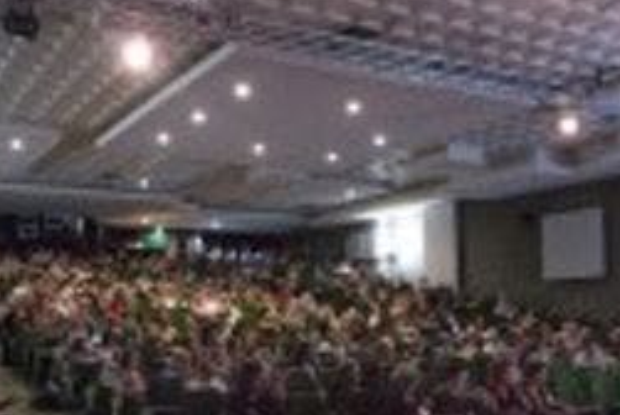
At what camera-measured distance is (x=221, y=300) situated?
14215 mm

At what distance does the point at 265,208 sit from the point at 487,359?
12.7 metres

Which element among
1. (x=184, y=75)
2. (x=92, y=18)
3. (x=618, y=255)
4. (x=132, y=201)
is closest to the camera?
(x=92, y=18)

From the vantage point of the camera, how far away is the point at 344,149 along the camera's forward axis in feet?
45.3

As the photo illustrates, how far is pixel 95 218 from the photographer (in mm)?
22458

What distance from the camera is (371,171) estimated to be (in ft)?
53.1

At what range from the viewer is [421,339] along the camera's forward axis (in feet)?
36.3

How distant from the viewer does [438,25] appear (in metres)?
8.38

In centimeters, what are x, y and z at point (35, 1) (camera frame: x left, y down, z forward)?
(214, -162, 698)

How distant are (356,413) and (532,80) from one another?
5.10 metres

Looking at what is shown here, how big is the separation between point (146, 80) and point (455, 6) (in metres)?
3.60

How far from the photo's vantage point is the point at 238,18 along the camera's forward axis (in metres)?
7.85

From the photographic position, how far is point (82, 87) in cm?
1023

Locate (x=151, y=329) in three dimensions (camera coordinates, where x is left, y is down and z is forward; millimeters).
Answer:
(1799, 1391, 10228)

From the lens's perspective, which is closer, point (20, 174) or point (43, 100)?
point (43, 100)

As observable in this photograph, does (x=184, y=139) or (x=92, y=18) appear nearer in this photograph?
(x=92, y=18)

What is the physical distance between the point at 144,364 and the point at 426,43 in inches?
156

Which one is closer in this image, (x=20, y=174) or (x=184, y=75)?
(x=184, y=75)

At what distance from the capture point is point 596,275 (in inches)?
634

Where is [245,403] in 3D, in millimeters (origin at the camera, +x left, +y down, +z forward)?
(440, 1330, 6161)

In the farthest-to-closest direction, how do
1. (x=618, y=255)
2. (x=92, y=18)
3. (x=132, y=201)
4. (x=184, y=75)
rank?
(x=132, y=201)
(x=618, y=255)
(x=184, y=75)
(x=92, y=18)

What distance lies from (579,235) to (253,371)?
10.9 metres

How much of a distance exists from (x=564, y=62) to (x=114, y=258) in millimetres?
12536
